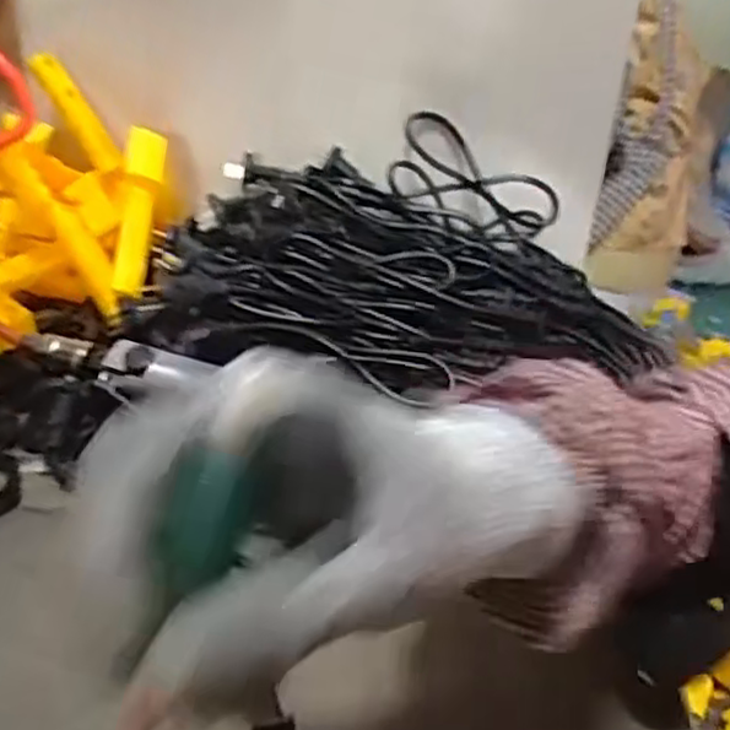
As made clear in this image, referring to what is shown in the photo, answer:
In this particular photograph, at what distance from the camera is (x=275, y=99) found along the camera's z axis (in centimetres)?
105.9

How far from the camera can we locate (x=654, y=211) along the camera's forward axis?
3.914 ft

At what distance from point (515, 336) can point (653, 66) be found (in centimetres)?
71.0

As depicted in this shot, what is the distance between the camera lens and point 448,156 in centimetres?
68.6

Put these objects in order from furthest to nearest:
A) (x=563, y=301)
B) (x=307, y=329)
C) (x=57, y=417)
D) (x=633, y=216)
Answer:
1. (x=633, y=216)
2. (x=563, y=301)
3. (x=307, y=329)
4. (x=57, y=417)

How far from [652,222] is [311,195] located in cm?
69.7

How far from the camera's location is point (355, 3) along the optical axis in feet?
2.481

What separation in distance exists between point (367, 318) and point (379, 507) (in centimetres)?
40.3

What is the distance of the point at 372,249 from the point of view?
0.658 meters

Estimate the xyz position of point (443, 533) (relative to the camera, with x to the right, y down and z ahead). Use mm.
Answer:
(19, 42, 210)

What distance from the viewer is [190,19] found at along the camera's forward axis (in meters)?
0.882

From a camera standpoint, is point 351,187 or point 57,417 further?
point 351,187

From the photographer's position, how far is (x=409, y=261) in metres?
0.642

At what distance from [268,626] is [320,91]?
3.020 ft

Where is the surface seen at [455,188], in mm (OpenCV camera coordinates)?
(74, -145, 701)

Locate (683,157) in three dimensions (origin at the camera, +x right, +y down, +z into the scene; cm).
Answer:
(46.0, -29.9, 123.2)

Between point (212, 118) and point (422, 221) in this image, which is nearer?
point (422, 221)

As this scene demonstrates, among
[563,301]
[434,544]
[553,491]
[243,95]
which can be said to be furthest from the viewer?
[243,95]

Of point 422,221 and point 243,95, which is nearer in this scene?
point 422,221

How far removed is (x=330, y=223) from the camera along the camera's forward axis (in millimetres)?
673

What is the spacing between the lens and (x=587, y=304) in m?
0.674

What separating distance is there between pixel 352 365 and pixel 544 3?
385 mm

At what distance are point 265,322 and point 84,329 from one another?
0.123 metres
